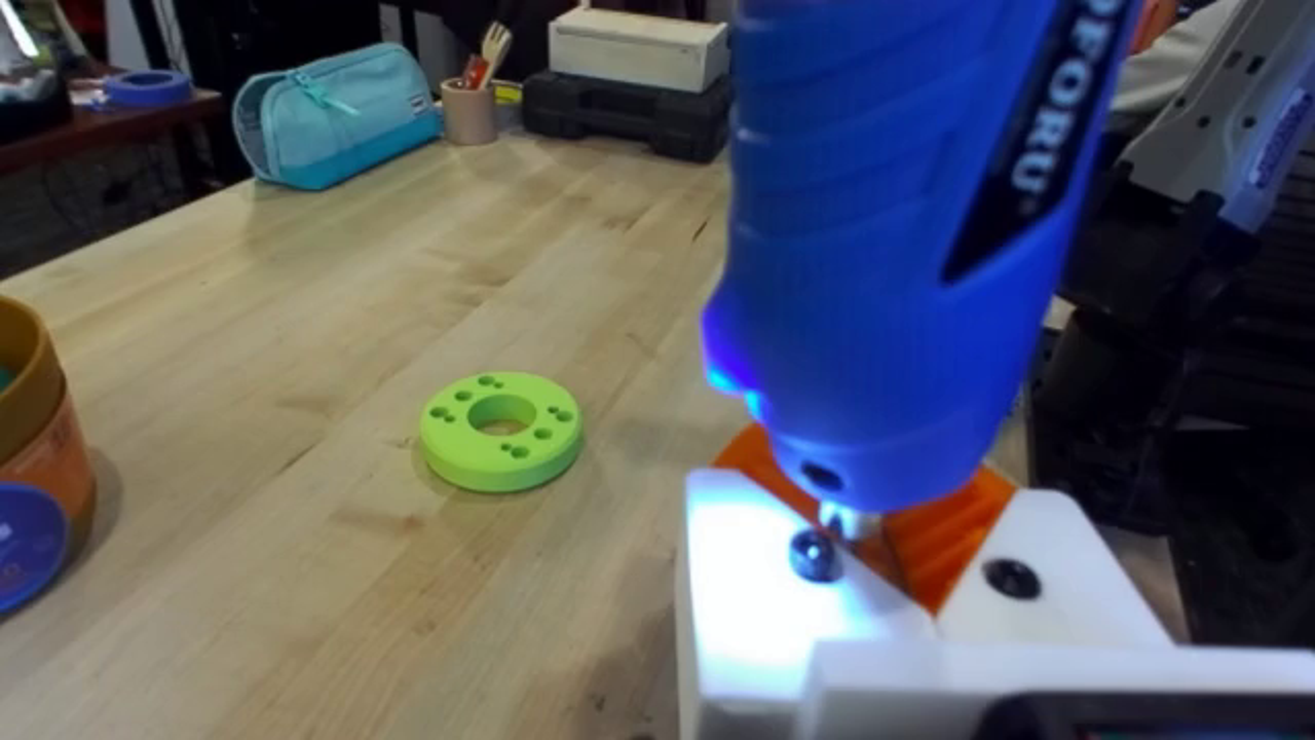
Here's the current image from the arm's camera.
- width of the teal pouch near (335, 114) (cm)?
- Around 10.7 cm, I'd say.
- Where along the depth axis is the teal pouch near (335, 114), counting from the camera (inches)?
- Around 27.1 in.
